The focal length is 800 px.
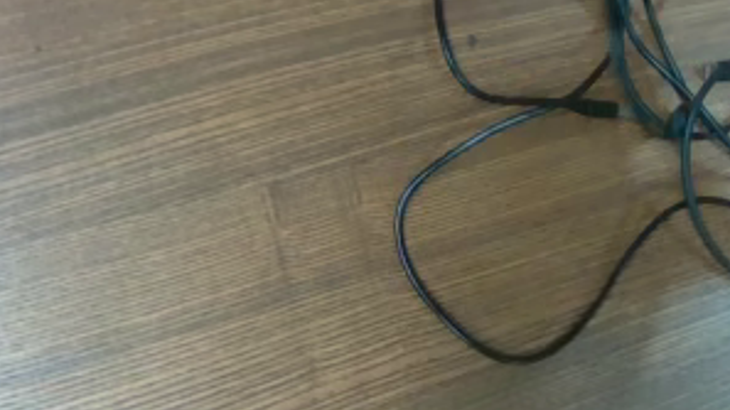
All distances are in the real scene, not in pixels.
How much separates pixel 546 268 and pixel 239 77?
0.16 m

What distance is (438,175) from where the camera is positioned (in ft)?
1.18

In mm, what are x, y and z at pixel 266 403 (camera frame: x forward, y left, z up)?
(335, 39, -81)

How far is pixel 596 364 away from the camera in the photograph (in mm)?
363

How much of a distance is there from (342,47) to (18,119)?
0.13m

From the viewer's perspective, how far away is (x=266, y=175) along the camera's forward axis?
34.5 cm

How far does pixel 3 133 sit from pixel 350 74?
139mm

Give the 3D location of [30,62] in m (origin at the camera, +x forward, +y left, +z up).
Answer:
(0.333, 0.131, 0.057)

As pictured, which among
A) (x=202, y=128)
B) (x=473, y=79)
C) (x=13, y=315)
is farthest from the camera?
(x=473, y=79)

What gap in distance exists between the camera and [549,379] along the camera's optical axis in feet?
1.17

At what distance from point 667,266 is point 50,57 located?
11.38 inches

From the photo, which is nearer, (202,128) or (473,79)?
(202,128)

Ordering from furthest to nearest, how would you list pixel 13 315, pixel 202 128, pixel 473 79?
1. pixel 473 79
2. pixel 202 128
3. pixel 13 315

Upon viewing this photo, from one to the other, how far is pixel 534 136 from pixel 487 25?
0.187 feet

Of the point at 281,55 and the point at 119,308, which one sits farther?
the point at 281,55

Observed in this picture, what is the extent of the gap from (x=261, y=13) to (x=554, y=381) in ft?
0.69

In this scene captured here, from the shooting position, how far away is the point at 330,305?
1.127 feet

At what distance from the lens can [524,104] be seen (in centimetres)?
36.9

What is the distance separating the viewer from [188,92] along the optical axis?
13.52 inches

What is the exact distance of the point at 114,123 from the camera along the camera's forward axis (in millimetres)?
336

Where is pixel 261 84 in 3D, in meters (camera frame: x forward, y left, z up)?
(0.349, 0.043, 0.052)

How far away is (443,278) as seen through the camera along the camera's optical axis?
0.35 meters
